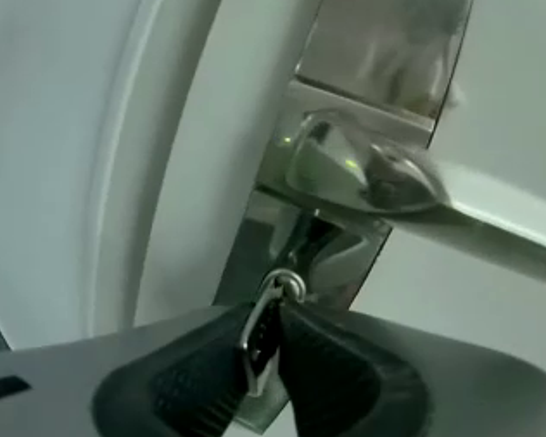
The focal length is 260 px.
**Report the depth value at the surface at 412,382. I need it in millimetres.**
55

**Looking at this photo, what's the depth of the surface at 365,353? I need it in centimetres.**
6.8

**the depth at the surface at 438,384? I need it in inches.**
2.1

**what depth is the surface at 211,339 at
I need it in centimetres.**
8.0

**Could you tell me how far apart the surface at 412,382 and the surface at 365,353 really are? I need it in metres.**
0.015

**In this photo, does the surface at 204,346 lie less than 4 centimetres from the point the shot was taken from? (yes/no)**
No

